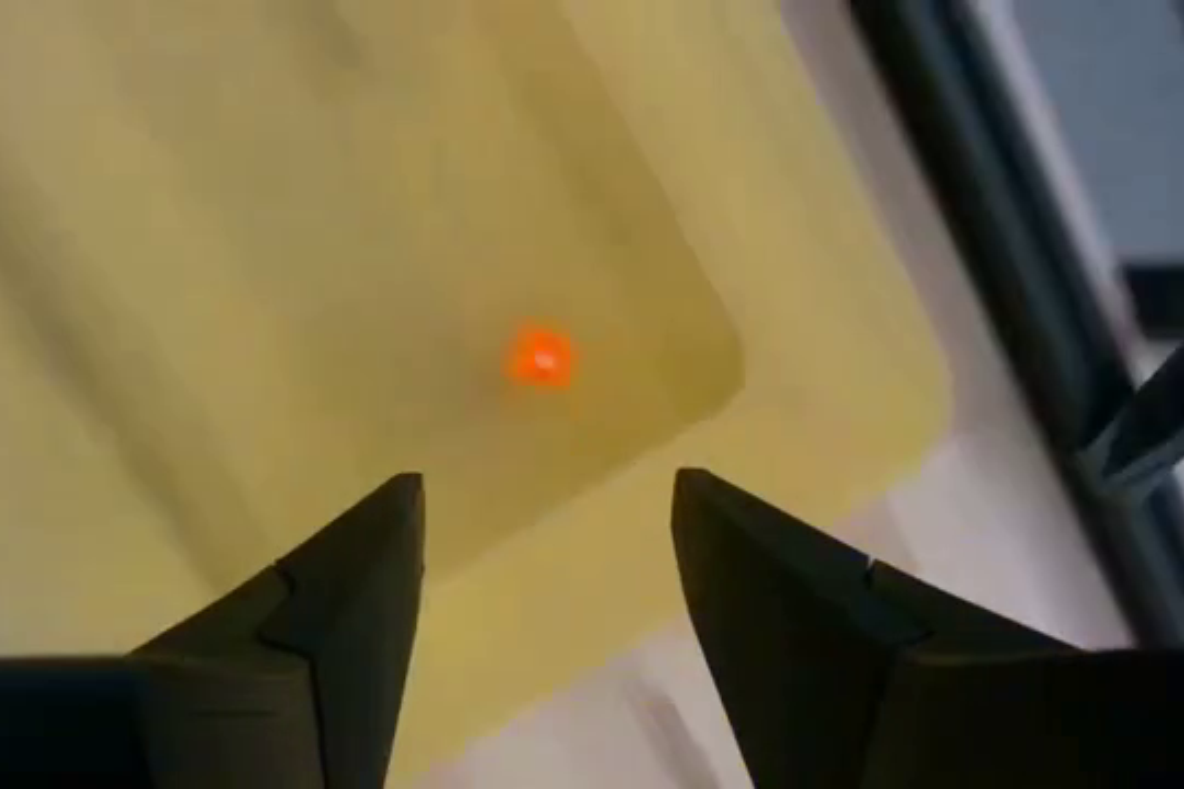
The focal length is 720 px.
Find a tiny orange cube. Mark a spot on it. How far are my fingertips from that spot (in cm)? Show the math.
Where the fingertips would meet: pixel (566, 516), depth ≈ 10.9 cm
Tiny orange cube: pixel (540, 358), depth ≈ 21.3 cm
Forward = object depth - fingertip depth = 21.3 - 10.9 = 10.4 cm
Right of the fingertips ≈ 0.2 cm
Down from the fingertips ≈ -2.9 cm
Straight-line distance = √(forward² + right² + down²) = √(10.4² + 0.2² + (-2.9)²) = 10.8 cm
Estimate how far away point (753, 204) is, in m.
0.21
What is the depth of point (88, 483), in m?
0.21
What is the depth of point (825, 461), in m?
0.23
